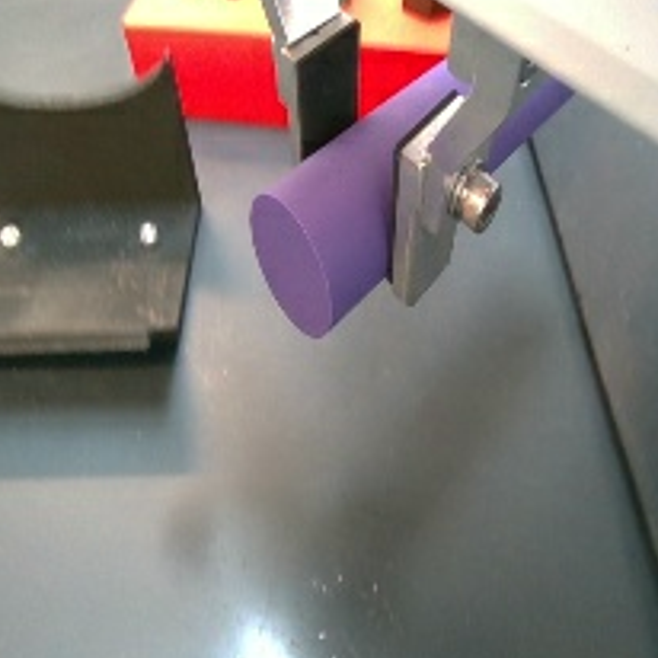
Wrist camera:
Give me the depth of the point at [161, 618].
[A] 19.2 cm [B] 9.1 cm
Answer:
A
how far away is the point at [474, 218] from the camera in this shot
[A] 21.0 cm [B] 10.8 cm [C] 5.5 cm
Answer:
B
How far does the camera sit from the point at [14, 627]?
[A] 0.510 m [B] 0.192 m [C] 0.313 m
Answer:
B
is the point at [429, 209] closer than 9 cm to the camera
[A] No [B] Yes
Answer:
A
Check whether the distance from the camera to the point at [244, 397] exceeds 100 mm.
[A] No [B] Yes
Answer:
B
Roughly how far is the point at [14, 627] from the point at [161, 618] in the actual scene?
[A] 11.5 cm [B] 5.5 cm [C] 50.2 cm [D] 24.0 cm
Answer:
B
